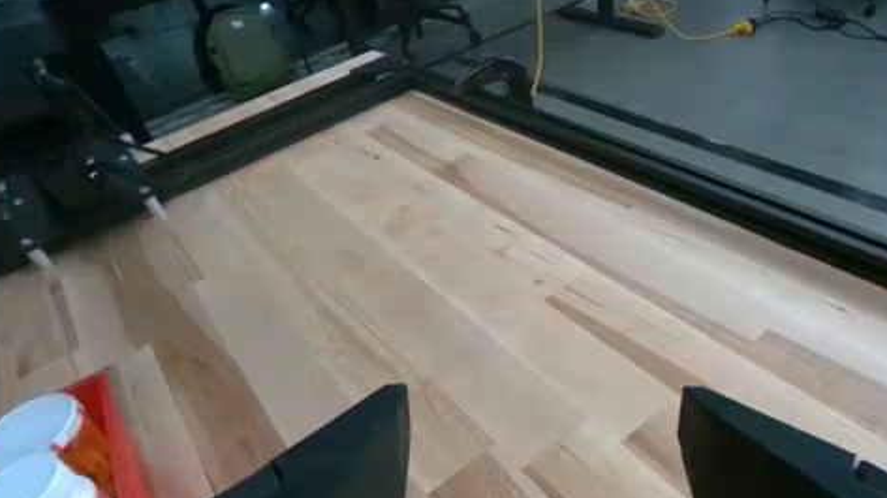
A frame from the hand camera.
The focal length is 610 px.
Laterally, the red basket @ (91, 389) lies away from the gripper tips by 227 mm left.
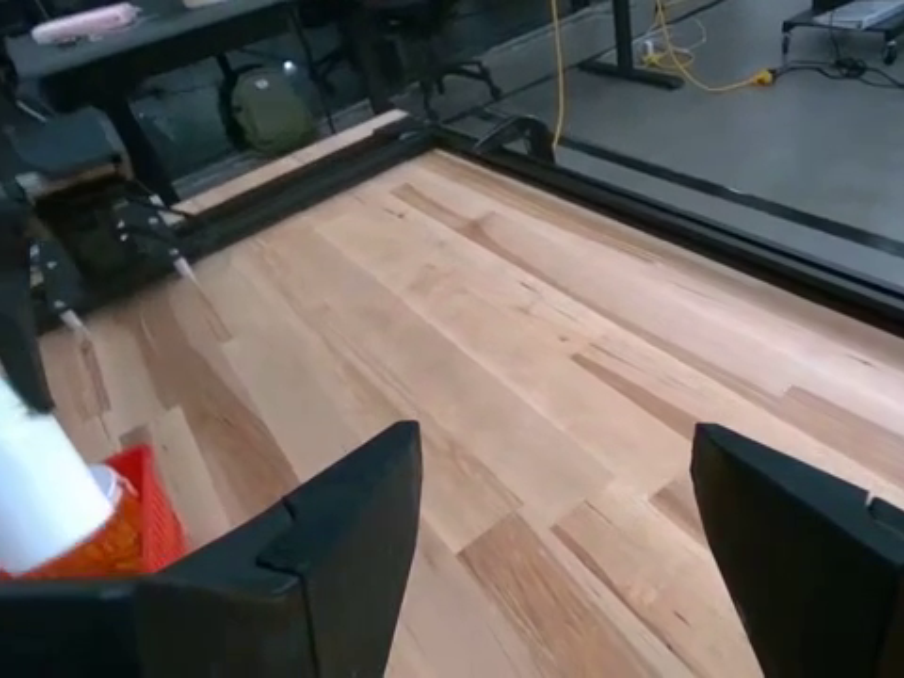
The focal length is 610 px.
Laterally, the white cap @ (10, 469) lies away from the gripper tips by 195 mm left.
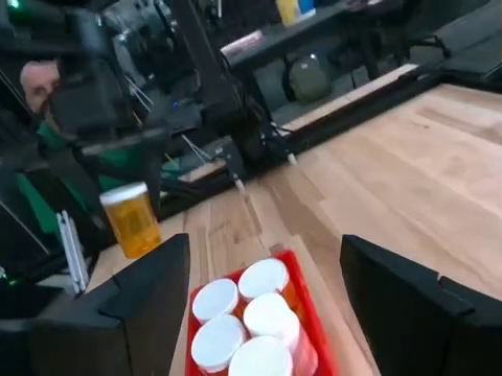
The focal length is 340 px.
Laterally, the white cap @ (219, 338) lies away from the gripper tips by 26 mm left.
